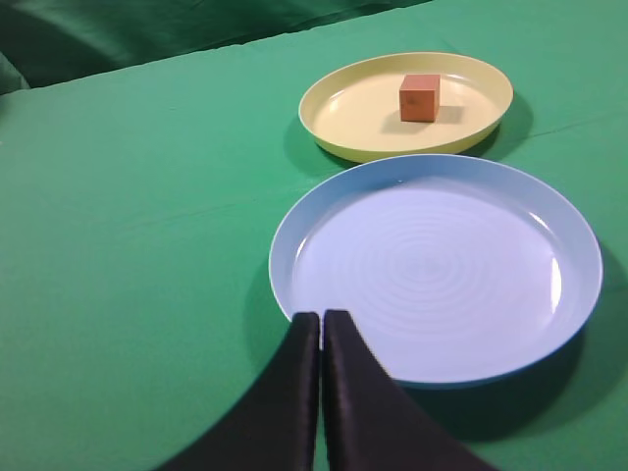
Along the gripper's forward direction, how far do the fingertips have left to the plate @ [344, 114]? 39.7 cm.
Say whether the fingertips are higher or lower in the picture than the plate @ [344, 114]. Lower.
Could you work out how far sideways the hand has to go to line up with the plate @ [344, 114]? Right 2.7 cm.
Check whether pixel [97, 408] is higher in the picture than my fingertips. No.
